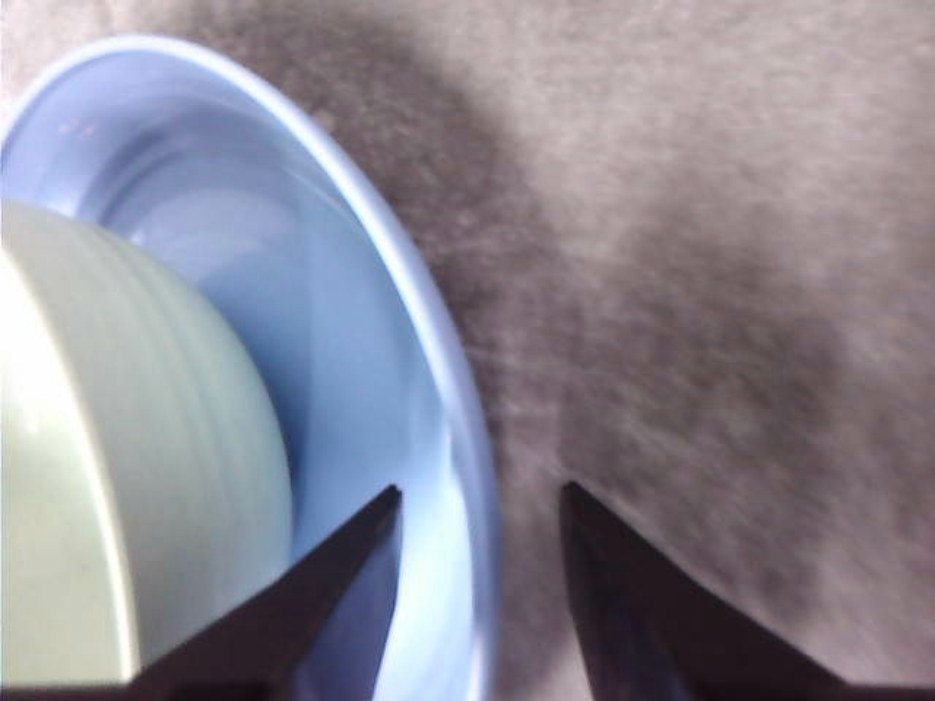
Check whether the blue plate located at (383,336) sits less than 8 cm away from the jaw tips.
yep
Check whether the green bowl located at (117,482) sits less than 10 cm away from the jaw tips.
yep
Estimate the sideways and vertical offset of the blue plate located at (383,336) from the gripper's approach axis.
left: 2.0 cm, up: 2.7 cm
